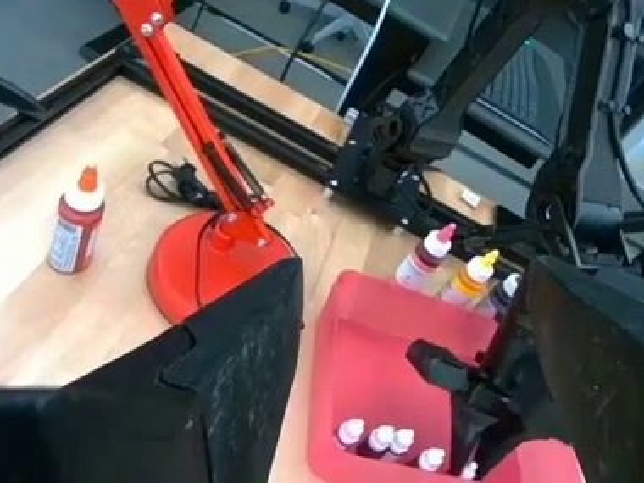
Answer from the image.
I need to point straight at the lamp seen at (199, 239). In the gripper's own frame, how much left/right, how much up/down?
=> Left 16.6 cm and down 16.8 cm
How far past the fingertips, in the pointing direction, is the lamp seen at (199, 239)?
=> 36.6 cm
